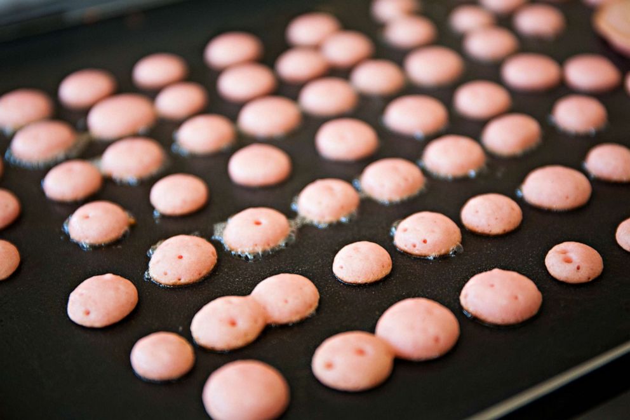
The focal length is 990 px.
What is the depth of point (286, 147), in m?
0.697
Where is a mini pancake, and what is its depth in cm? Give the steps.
Location: (418, 329)
Edge pixels: (376, 325), (458, 333)
Span in pixels = √((458 − 376)² + (333 − 325)²) = 82 px
True span ≈ 4.5 cm
Distance = focal length × true span ÷ span in pixels = 990 × 4.5 ÷ 82 = 54.3 cm
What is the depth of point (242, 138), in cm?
70.8
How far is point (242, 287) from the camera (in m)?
0.580
